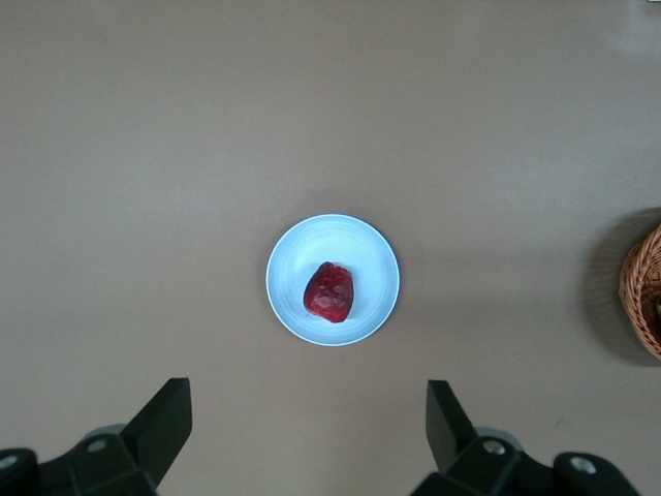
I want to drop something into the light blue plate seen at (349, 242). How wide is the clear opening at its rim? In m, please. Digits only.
0.181

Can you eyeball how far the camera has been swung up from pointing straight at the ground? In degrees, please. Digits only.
4

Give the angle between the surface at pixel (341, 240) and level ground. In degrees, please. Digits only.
4

